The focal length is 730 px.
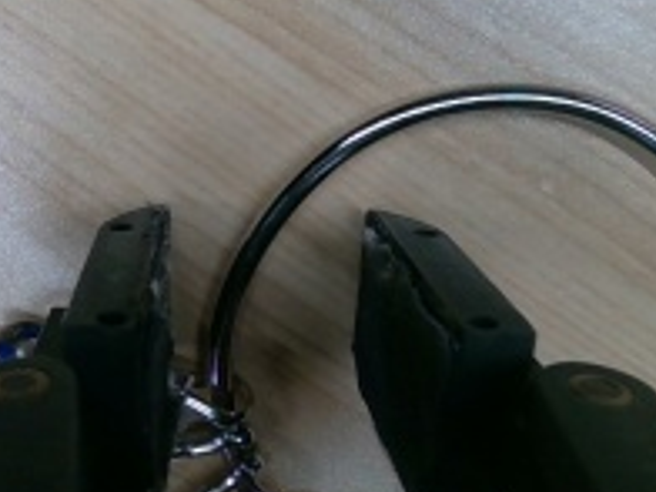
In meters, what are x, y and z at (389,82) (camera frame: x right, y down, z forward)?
(0.008, -0.023, 0.104)

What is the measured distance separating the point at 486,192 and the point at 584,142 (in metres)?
0.015

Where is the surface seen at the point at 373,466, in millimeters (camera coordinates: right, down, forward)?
(7, 36, 122)

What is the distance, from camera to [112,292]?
2.79 inches

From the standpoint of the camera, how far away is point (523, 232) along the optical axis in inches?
4.52

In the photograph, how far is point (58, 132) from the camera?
0.318ft

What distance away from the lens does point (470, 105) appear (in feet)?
0.349

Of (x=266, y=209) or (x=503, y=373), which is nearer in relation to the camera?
(x=503, y=373)

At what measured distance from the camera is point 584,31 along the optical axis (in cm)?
10.8

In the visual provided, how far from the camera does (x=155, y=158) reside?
10.1cm

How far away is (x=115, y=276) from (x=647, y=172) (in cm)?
8.1

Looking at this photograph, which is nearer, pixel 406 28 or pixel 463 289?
pixel 463 289

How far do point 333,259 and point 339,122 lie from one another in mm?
20

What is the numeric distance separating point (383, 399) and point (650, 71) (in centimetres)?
6.2

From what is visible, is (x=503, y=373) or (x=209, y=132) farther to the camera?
(x=209, y=132)

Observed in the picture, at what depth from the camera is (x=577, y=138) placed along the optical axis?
112 mm

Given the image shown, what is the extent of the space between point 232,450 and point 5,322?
4.0 centimetres

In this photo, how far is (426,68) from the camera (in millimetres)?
105

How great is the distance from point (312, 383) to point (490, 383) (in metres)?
0.046

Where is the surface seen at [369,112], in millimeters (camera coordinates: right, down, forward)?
(5, -19, 105)

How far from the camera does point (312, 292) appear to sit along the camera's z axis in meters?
0.111
